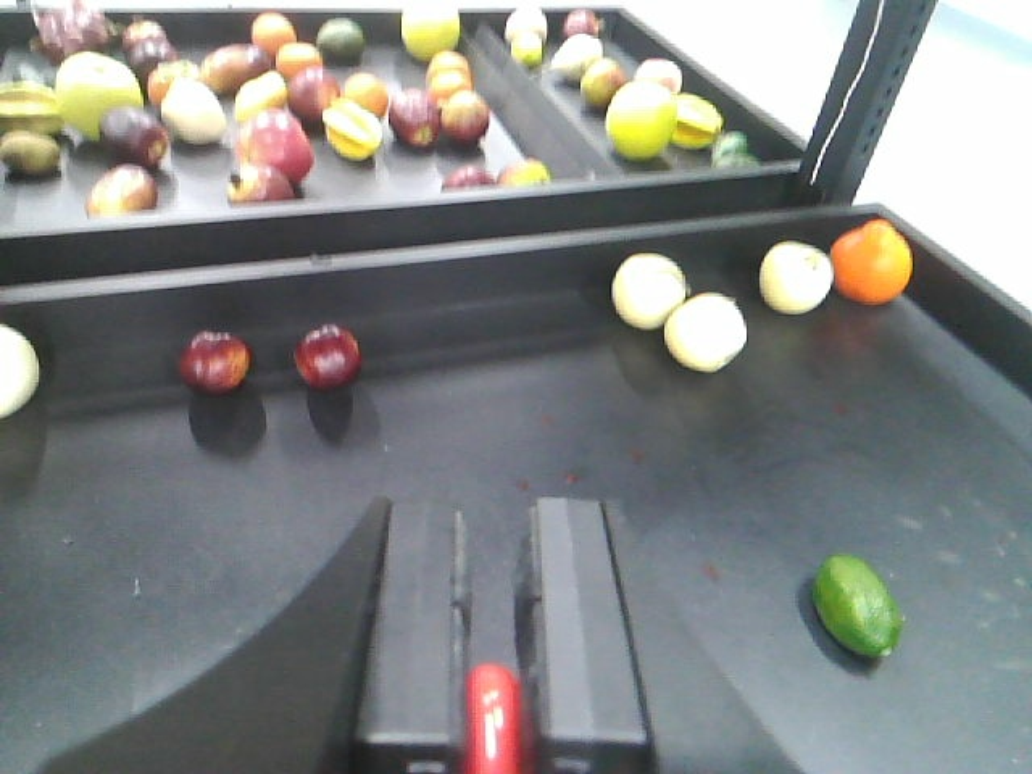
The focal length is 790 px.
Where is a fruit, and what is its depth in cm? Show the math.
Position in the image: (855, 603)
Opposite edges: (824, 625), (888, 587)
Size in pixels = √((888 − 824)² + (625 − 587)²) = 74 px
Actual size ≈ 5.6 cm
Depth = focal length × actual size / size in pixels = 790 × 5.6 / 74 = 59.8 cm
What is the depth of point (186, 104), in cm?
110.4
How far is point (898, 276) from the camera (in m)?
0.96
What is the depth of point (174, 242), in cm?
87.9
